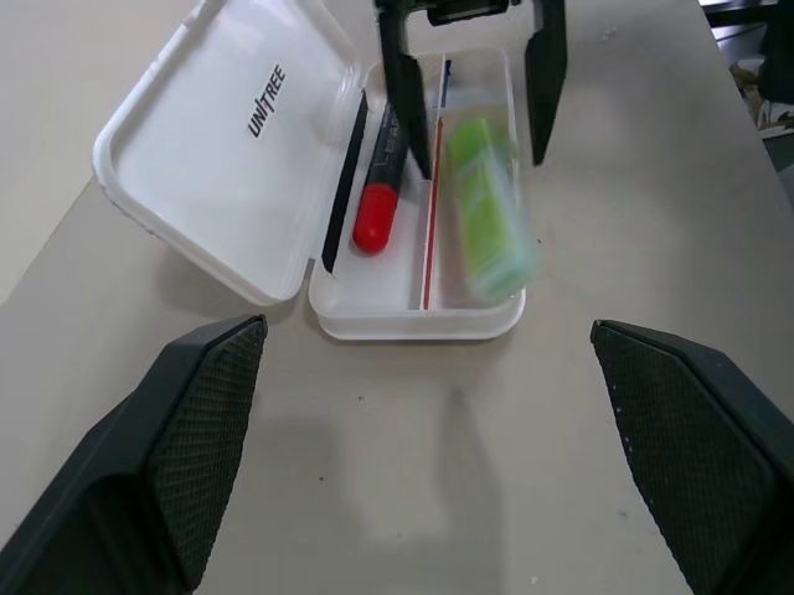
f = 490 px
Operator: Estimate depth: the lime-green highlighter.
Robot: It's 18.1 centimeters away.
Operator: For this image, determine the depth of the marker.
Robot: Around 23.3 centimeters.
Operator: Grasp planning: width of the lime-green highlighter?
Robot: I'd put it at 2.6 centimeters.
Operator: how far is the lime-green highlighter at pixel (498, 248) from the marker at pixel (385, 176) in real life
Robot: roughly 7.8 centimeters
